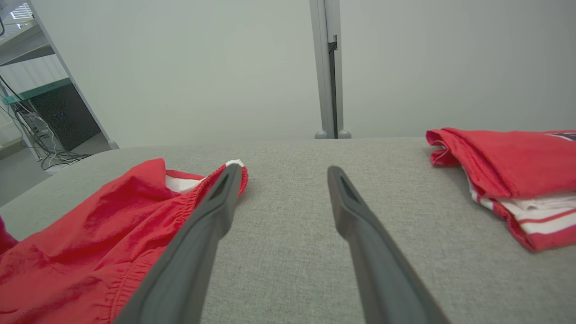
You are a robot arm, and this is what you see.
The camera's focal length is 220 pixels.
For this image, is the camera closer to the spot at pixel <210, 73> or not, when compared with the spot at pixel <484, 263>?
no
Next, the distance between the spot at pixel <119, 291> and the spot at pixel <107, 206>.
Between the spot at pixel <119, 291> and the spot at pixel <107, 206>, the distance is 109 millimetres.
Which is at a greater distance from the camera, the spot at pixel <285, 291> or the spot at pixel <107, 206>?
Of the spot at pixel <285, 291> and the spot at pixel <107, 206>, the one with the larger depth is the spot at pixel <107, 206>.
